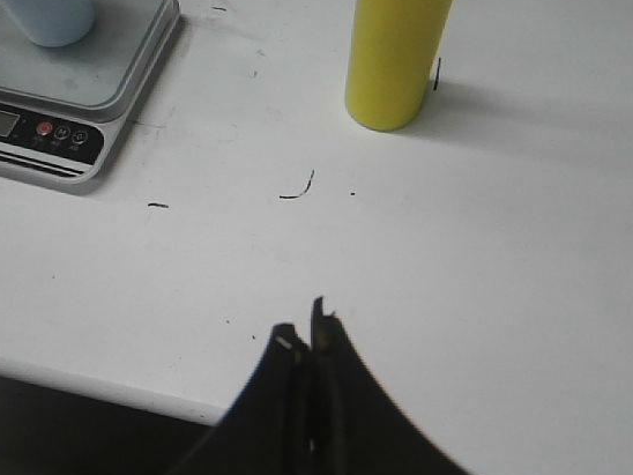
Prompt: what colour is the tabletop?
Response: The tabletop is white.

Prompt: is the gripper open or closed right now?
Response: Closed, or nearly closed

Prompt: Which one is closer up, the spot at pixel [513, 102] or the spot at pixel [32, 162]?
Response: the spot at pixel [32, 162]

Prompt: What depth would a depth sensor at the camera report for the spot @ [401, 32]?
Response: 36.9 cm

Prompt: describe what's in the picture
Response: A dark gripper points over a pale table with dark marks on it, with a digital scale holding a light blue object at the top left and a yellow cylindrical object near the top.

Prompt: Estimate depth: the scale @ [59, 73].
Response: 43.0 cm

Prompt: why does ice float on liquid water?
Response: Ice floats because it is less dense than liquid water.

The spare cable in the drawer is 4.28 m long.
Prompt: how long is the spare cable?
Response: 4.28 m

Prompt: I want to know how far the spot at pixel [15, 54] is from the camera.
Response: 43.6 cm

